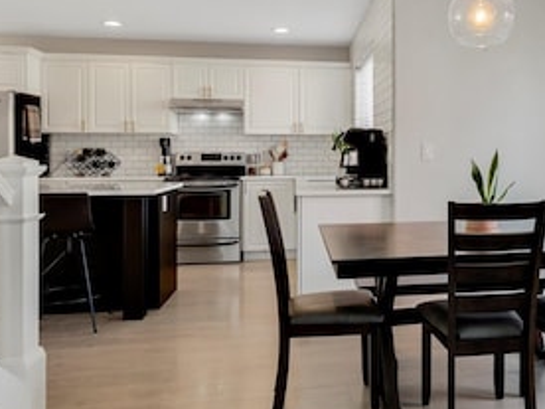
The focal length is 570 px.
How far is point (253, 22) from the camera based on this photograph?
573cm

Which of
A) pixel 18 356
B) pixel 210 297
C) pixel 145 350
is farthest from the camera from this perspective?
pixel 210 297

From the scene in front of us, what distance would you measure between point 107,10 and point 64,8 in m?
0.35

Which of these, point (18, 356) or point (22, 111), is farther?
point (22, 111)

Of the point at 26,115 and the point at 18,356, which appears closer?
the point at 18,356

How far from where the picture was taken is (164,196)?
180 inches

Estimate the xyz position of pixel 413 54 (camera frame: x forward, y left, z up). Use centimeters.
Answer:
(371, -96, 102)

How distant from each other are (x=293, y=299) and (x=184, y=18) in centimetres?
384

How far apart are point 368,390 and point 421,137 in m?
1.74

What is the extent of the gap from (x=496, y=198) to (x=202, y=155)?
400 cm

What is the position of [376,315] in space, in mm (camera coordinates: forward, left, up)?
(2425, -449, -462)

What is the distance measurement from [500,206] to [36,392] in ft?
6.37

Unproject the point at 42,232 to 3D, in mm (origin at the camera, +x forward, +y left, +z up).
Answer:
(4017, 1378, -150)

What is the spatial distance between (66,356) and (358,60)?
375 centimetres

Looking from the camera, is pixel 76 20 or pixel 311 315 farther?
pixel 76 20

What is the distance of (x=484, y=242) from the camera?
6.49ft

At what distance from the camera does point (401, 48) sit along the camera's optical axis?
371 cm

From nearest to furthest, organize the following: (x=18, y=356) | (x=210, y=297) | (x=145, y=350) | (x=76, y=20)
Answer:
(x=18, y=356) → (x=145, y=350) → (x=210, y=297) → (x=76, y=20)

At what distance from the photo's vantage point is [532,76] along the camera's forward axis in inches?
146

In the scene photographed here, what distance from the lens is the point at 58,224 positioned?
157 inches

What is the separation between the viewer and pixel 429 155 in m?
3.77

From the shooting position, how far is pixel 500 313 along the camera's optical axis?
2.24 m

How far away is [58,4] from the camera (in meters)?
5.38
